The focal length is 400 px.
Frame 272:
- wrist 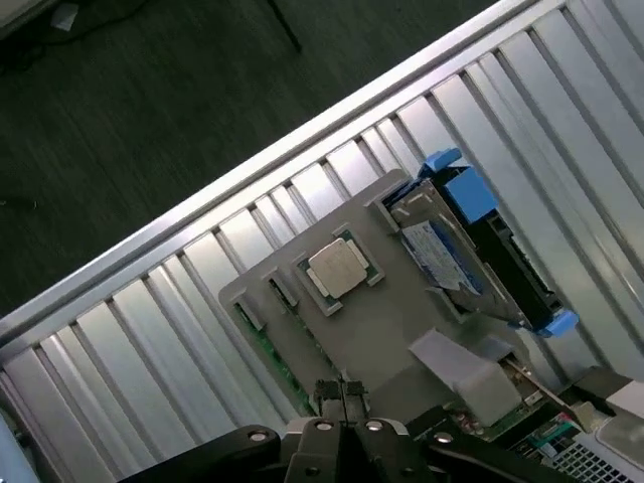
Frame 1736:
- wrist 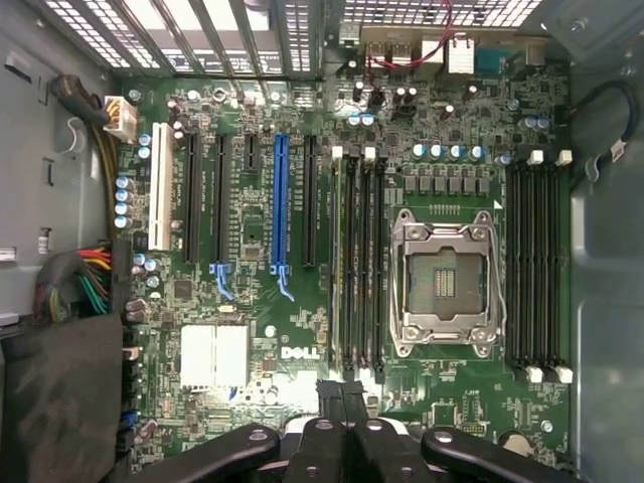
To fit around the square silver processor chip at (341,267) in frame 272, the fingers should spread five centimetres.
